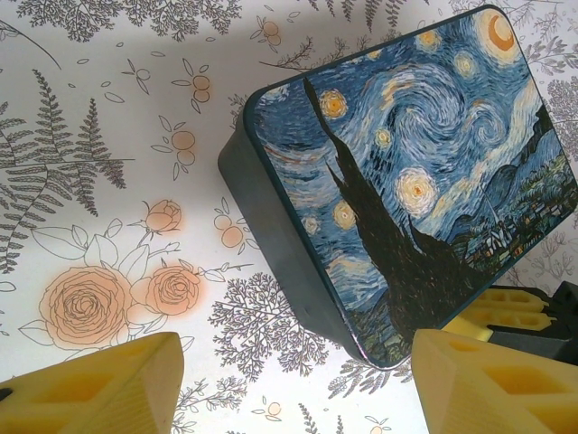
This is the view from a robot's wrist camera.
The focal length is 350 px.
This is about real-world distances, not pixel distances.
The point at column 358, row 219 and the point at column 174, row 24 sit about 0.158 m from each other.
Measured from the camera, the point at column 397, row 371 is 0.237 m away.
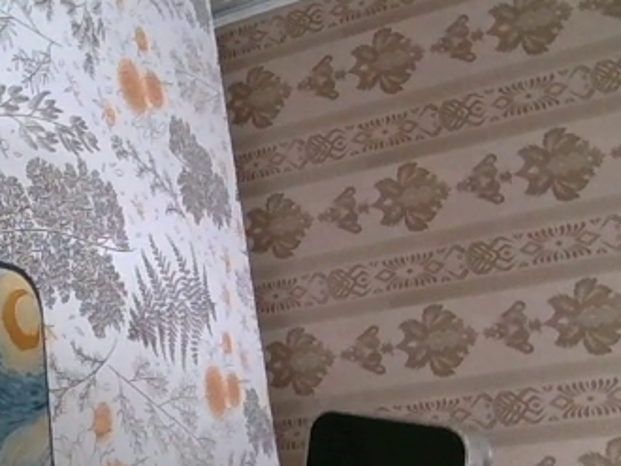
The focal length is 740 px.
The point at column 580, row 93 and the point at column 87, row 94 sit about 0.463 m from each other.
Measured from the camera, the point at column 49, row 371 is 0.353 m away.
